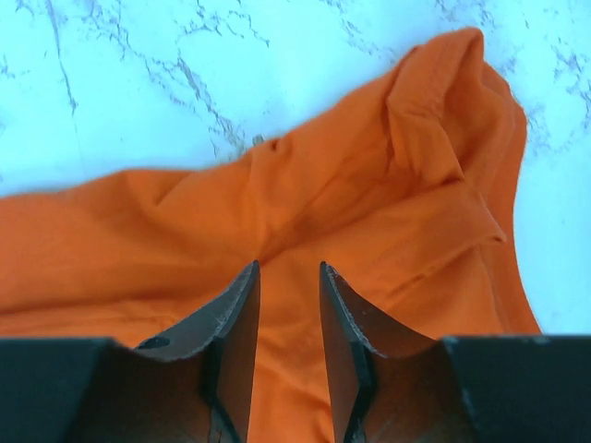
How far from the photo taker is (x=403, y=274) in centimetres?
19.8

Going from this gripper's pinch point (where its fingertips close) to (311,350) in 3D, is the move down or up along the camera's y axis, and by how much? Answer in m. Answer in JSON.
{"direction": "down", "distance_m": 0.056}

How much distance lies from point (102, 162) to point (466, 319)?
234 millimetres

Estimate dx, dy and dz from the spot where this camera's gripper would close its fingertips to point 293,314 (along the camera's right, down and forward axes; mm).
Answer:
(2, 33, 62)

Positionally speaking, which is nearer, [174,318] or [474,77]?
[474,77]

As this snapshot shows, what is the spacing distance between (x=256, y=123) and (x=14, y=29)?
16.2 cm

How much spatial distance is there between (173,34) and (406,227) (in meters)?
0.181

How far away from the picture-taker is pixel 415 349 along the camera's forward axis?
0.067 m

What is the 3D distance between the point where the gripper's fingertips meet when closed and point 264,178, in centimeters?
6.9

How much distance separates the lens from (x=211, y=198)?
8.26 inches

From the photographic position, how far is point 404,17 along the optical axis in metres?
0.214

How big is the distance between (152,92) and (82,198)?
7.7 cm

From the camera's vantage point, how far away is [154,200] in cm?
21.3

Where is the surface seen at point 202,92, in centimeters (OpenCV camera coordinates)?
(-5.6, -7.9, 22.0)

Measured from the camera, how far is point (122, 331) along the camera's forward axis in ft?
0.705

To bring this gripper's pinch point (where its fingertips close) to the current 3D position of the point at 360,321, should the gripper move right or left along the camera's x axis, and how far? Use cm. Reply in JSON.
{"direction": "right", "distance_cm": 1.8}

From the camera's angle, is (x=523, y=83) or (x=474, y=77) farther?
(x=523, y=83)

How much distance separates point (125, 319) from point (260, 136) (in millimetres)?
137

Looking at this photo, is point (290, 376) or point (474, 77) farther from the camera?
point (290, 376)

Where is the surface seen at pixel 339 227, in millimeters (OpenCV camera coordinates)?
(26, 3, 207)

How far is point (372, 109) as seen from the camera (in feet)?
0.647

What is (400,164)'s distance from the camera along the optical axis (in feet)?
0.676

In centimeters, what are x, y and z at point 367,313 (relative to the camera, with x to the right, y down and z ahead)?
(1.9, 2.3, 9.3)

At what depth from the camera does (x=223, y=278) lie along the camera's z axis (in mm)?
213

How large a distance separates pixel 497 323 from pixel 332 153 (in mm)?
127
